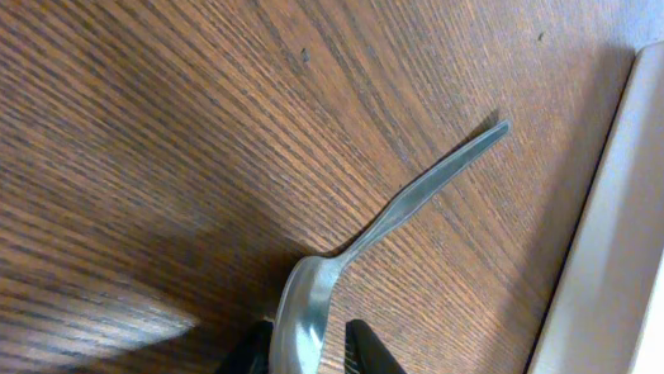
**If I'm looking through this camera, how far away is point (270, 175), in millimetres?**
Looks like 92 mm.

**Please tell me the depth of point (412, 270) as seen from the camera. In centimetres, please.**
About 14.0 cm.

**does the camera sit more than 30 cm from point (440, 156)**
no

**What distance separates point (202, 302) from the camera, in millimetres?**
Point (202, 302) sits about 84 mm away.

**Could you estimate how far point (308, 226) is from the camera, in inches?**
4.0 in, roughly.

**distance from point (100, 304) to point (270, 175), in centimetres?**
I get 4.2 cm.

